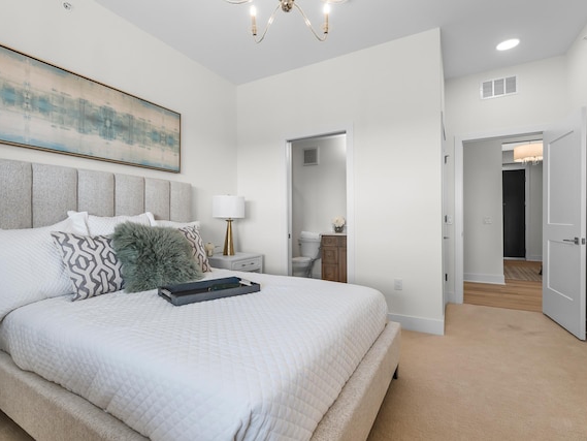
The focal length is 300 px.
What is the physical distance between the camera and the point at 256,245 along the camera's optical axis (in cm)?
382

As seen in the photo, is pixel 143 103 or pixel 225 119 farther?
pixel 225 119

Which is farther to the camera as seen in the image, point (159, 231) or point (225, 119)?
point (225, 119)

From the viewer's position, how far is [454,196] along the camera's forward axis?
386 centimetres

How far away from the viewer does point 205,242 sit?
342 centimetres

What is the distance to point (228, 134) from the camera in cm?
379

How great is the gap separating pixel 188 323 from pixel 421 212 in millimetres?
2375

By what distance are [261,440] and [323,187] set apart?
475 cm

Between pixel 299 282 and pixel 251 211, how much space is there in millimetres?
1994

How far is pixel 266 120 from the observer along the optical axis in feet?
12.3

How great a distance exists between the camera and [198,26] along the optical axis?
270 centimetres

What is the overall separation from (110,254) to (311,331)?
1.34 metres

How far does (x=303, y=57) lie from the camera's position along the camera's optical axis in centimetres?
327

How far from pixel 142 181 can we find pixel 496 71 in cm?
412

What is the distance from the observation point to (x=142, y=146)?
8.77 ft

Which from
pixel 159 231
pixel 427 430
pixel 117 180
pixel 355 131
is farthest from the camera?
pixel 355 131

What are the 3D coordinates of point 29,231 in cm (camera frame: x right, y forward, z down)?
(-152, 169, 6)

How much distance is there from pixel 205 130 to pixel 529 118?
368cm

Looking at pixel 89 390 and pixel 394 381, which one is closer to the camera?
pixel 89 390

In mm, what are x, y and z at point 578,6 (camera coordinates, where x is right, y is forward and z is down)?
(2370, 2562, -1782)

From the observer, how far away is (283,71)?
142 inches

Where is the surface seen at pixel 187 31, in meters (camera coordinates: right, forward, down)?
(-0.99, 2.77, -1.75)

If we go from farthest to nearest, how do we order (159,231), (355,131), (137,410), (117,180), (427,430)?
(355,131) → (117,180) → (159,231) → (427,430) → (137,410)
